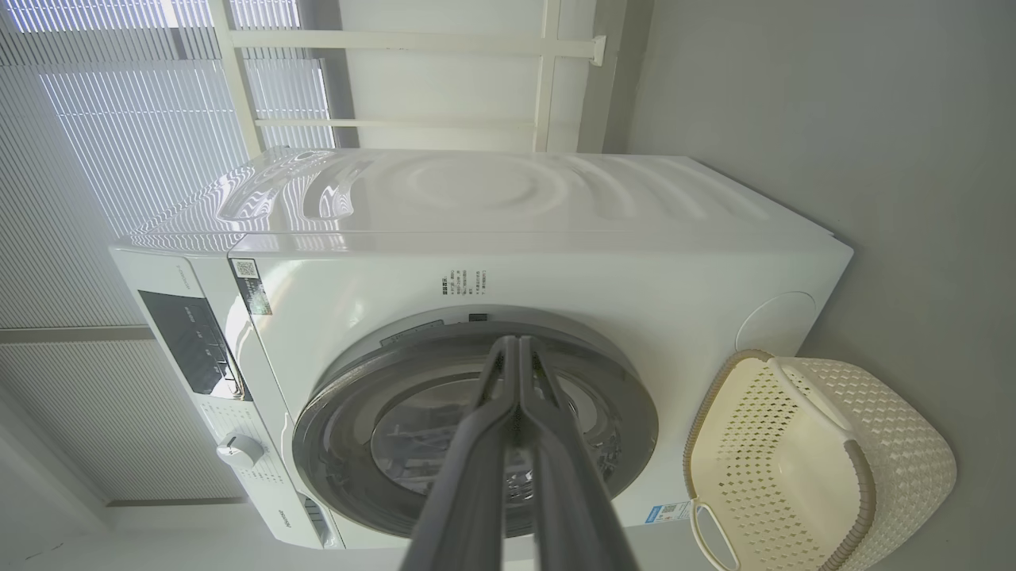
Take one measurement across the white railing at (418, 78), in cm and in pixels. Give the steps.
Actual span: about 97.6 cm
Endpoints: (225, 78), (553, 78)
Span in the image = 553 - 225 = 328 px
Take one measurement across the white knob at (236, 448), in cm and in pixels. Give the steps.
Actual span: about 5.6 cm
Endpoints: (224, 439), (255, 462)
Span in the image = sqrt((255 - 224)^2 + (462 - 439)^2) = 39 px
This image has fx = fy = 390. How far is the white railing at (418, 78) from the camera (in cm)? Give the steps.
Distance from the camera = focal length * actual span / span in the image = 390 * 97.6 / 328 = 116.0 cm
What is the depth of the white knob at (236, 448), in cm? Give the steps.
Distance from the camera = focal length * actual span / span in the image = 390 * 5.6 / 39 = 56.0 cm
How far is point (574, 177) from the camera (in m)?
0.666
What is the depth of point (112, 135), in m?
1.271
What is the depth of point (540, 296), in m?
0.442
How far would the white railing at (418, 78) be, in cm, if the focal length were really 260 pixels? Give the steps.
Distance from the camera = focal length * actual span / span in the image = 260 * 97.6 / 328 = 77.4 cm
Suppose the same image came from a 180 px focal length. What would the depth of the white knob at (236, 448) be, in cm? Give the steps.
Distance from the camera = focal length * actual span / span in the image = 180 * 5.6 / 39 = 25.8 cm
